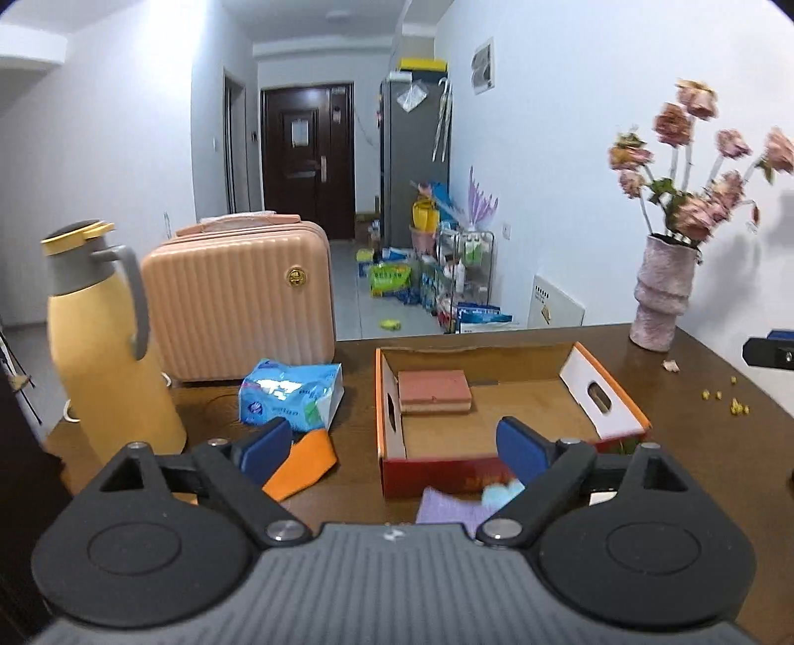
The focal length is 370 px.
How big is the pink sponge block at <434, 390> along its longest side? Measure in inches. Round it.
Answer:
4
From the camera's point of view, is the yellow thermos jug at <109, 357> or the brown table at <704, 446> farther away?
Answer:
brown table
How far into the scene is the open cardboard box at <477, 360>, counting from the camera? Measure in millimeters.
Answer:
555
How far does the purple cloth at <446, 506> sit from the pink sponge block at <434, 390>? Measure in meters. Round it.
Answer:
0.22
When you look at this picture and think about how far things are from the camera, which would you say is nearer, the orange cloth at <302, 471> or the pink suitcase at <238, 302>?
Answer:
orange cloth
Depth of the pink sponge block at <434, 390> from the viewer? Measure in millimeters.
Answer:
510
